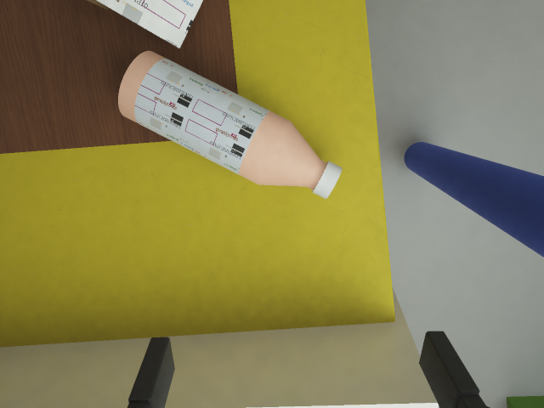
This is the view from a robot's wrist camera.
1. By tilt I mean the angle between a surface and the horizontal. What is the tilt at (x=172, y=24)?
46 degrees
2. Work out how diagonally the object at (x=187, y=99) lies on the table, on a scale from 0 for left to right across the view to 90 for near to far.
26 degrees
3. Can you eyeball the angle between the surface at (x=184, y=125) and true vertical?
74 degrees
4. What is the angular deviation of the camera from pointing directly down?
16 degrees
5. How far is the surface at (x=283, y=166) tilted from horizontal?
25 degrees
